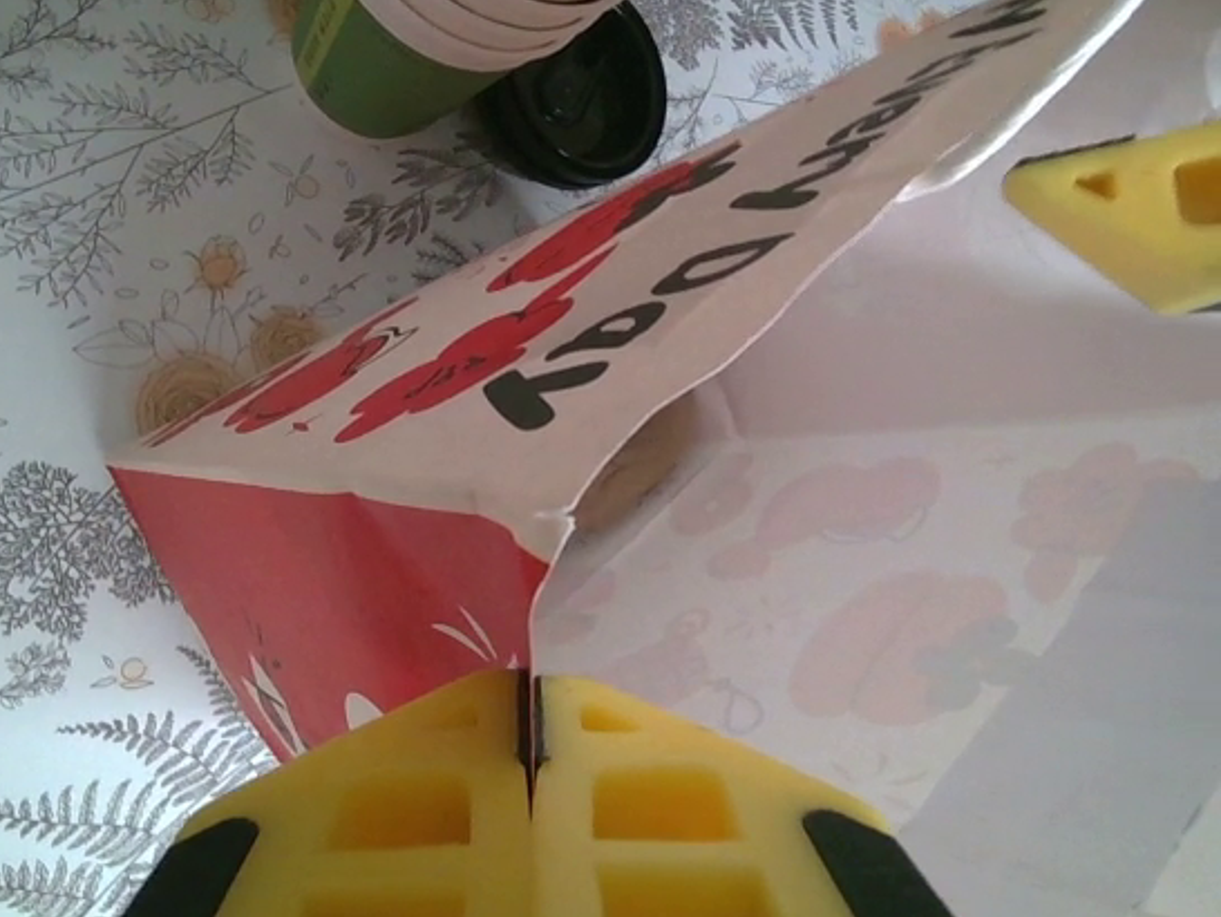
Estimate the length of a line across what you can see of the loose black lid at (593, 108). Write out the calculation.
True size ≈ 8.6 cm
Endpoints: (504, 165), (663, 65)
Size in pixels = √((663 − 504)² + (165 − 65)²) = 188 px
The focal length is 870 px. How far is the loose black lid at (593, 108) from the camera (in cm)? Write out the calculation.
Depth = focal length × true size / size in pixels = 870 × 8.6 / 188 = 39.8 cm
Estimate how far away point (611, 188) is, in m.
0.41
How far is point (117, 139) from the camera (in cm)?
31.3
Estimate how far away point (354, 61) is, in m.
0.29
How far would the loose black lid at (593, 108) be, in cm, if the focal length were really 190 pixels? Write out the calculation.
Depth = focal length × true size / size in pixels = 190 × 8.6 / 188 = 8.7 cm
